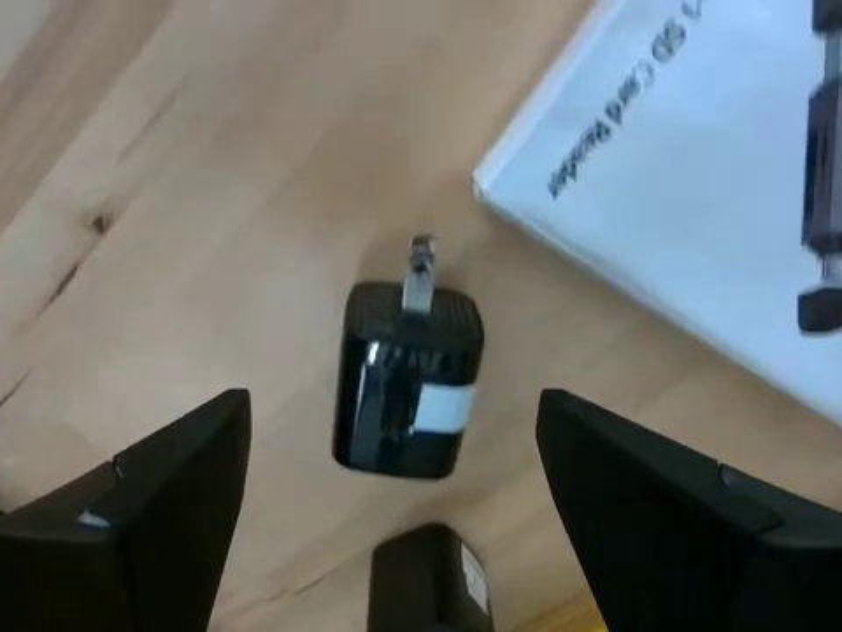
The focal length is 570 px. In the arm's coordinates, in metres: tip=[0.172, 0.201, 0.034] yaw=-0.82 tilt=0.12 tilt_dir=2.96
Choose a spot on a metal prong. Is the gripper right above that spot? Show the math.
Metal prong: pixel (420, 281)
Where the gripper would land: (408, 375)
Gap right in the image ≈ 0.002 m
Gap up in the image ≈ 0.017 m
Image right, in the arm's axes = (cos(yaw), sin(yaw)) = (cos(-0.82), sin(-0.82)) = (0.682, -0.731)
Image up, in the arm's axes = (-sin(yaw), cos(yaw)) = (0.731, 0.682)
Move = gap right × image right + gap up × image up = 0.002 × (0.682, -0.731) + 0.017 × (0.731, 0.682) = (0.014, 0.010) m
New position = tip + move = (0.172, 0.201) + (0.014, 0.010) = (0.186, 0.211) m
Length of the move = √(0.014² + 0.010²) = 0.017 m
Lined up (within 0.02 m)? 0.017 < 0.02, so yes
